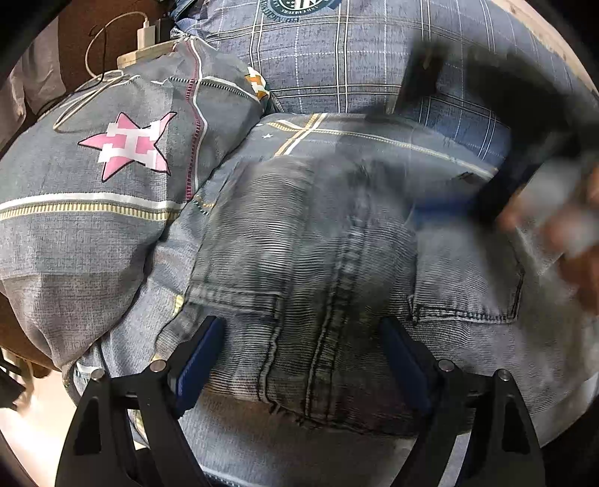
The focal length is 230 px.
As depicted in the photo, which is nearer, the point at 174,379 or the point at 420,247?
the point at 174,379

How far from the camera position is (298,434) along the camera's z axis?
0.098 metres

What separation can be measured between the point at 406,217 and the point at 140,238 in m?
0.185

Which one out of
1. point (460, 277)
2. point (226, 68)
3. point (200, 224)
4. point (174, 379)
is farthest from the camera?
point (226, 68)

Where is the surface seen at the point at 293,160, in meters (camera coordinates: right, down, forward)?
(-0.004, -0.067, 0.151)

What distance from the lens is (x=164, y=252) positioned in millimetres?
158

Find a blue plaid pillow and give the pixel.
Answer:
(337,49)

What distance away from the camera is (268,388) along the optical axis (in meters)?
0.085

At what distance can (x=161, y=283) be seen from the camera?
5.81 inches

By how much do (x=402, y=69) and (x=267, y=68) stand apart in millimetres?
239

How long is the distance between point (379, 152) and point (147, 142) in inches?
10.24

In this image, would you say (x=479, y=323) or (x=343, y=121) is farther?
(x=343, y=121)

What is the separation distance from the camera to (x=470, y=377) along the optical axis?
0.056 metres

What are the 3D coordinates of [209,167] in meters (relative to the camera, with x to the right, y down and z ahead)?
(-0.097, -0.096, 0.223)

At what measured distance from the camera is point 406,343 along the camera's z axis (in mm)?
80

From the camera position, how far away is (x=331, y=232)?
119mm

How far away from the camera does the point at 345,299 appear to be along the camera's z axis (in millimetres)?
105

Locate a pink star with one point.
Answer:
[127,146]

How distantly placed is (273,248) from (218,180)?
146mm
